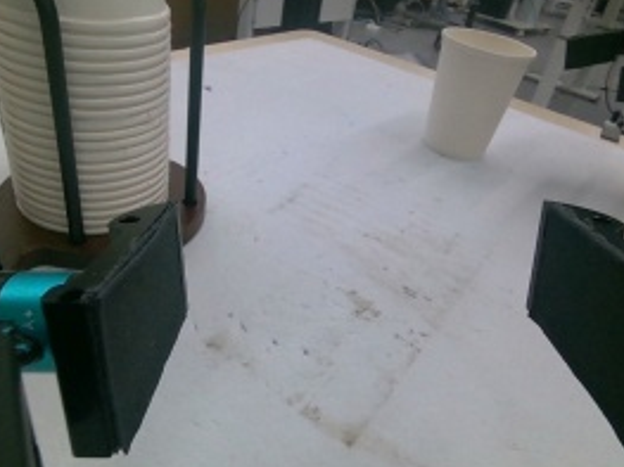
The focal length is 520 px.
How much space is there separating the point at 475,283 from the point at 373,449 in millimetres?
129

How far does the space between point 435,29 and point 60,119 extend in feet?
13.501

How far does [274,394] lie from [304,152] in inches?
8.79

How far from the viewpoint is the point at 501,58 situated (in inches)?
14.78

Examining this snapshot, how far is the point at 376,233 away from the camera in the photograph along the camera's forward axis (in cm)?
31.5

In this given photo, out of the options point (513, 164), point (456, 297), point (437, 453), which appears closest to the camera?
point (437, 453)

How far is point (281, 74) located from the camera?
534 millimetres

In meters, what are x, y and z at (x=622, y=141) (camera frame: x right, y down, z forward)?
(0.330, -0.098, 0.542)

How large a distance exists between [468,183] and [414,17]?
12.837 feet

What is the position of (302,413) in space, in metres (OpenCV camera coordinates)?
(-0.004, 0.070, 0.200)

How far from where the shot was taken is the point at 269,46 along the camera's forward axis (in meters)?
0.615

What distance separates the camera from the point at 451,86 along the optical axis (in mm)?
404

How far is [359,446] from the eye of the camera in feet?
0.630

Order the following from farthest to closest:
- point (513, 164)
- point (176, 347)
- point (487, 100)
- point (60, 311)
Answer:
point (513, 164), point (487, 100), point (176, 347), point (60, 311)

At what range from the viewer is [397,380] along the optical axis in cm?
22.1

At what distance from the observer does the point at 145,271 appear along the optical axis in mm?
87

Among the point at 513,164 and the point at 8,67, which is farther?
the point at 513,164

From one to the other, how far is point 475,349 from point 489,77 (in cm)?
23.0

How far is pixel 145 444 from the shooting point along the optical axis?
0.588 feet

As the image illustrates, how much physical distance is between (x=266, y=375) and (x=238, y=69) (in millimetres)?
386

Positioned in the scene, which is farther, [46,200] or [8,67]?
[46,200]

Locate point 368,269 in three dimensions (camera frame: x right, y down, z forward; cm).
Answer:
(3.1, 1.9, 28.3)

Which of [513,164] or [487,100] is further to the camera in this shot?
[513,164]
